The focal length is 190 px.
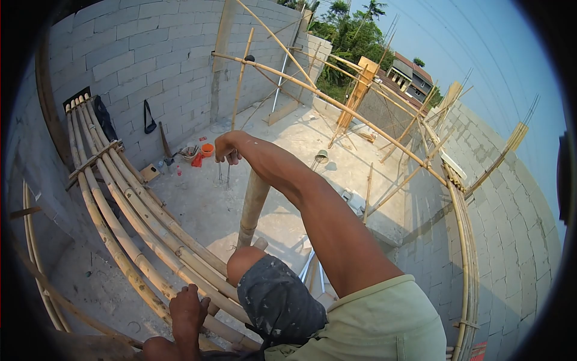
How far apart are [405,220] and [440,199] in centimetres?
107.6

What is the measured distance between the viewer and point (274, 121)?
4.230 m

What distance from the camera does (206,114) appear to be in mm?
3234

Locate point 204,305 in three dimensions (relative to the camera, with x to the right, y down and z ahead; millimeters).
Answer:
(-195, 291, 320)

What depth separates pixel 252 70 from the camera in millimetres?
3541

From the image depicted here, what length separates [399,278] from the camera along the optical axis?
0.141m

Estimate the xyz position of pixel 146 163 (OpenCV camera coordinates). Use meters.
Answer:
(-2.353, -0.255, 2.371)

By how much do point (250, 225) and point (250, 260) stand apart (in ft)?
0.811

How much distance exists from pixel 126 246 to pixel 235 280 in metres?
0.650

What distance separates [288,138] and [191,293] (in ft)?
12.891

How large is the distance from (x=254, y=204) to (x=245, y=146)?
167mm

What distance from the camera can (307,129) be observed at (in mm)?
4577

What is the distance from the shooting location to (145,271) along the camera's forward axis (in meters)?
0.522

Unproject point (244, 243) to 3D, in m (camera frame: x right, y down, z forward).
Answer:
(-0.181, 0.256, 0.699)

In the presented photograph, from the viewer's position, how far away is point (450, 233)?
184.0 cm

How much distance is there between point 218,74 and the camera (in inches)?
110.73

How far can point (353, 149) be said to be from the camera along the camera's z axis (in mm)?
4620
